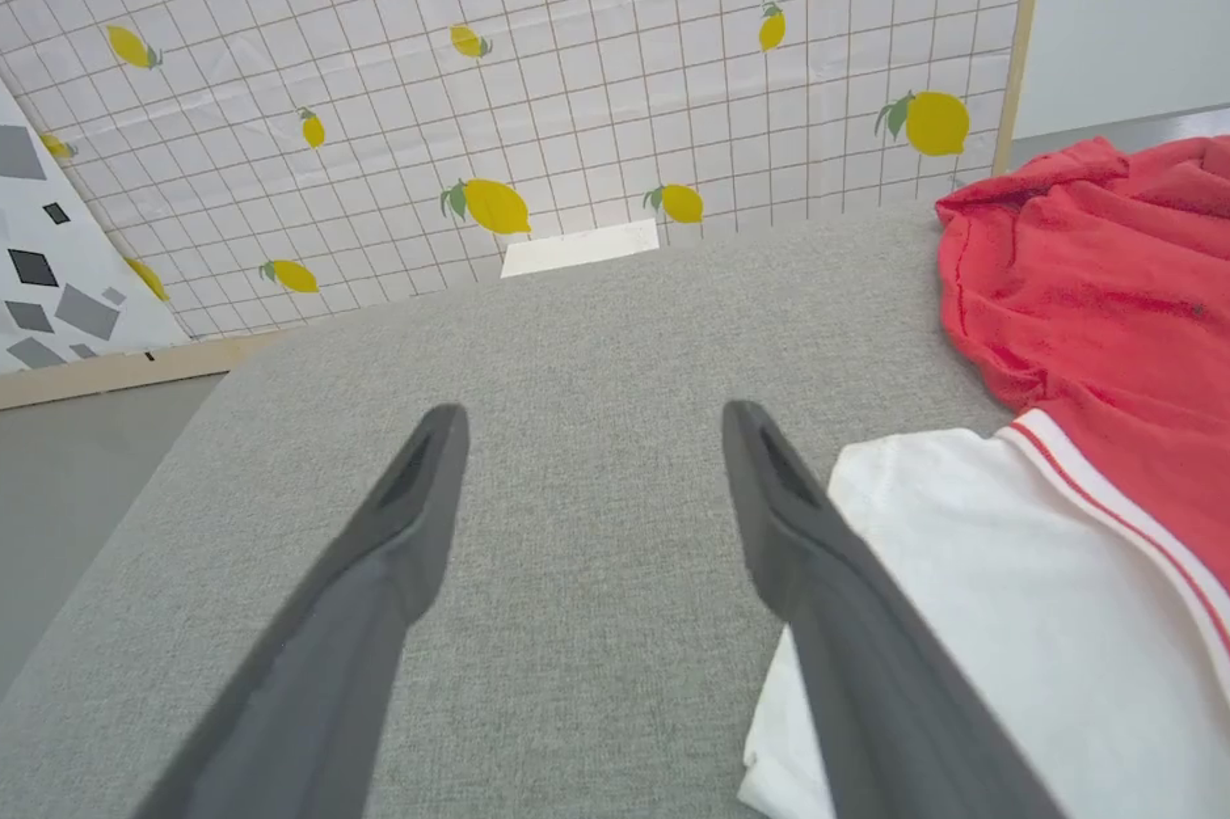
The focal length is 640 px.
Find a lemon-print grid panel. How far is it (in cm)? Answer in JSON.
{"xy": [572, 101], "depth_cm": 80.8}
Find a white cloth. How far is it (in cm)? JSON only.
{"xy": [991, 609], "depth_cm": 17.9}
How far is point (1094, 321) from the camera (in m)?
0.236
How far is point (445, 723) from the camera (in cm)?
19.5
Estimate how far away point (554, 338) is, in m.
0.340
